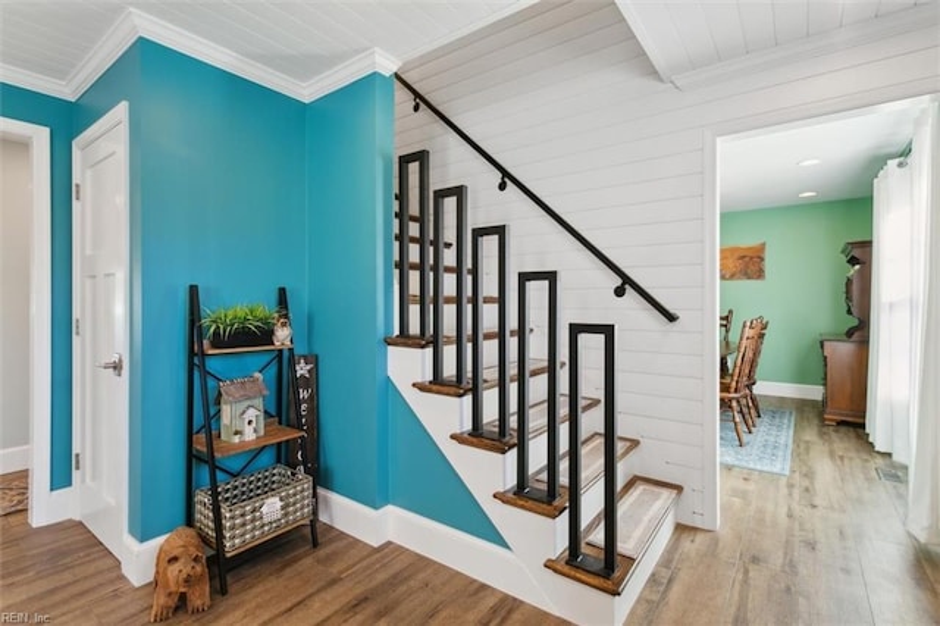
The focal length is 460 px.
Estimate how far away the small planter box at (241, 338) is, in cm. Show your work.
Endpoints: (208, 341), (273, 336)
Actual span ≈ 28.9 cm
Span in pixels = √((273 − 208)² + (341 − 336)²) = 65 px
Distance from the camera = focal length × actual span / span in pixels = 460 × 28.9 / 65 = 204.5 cm
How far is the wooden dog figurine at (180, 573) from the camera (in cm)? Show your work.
Endpoints: (189, 526), (189, 613)
Actual span ≈ 32.5 cm
Span in pixels = 613 − 526 = 87 px
Distance from the camera = focal length × actual span / span in pixels = 460 × 32.5 / 87 = 171.8 cm
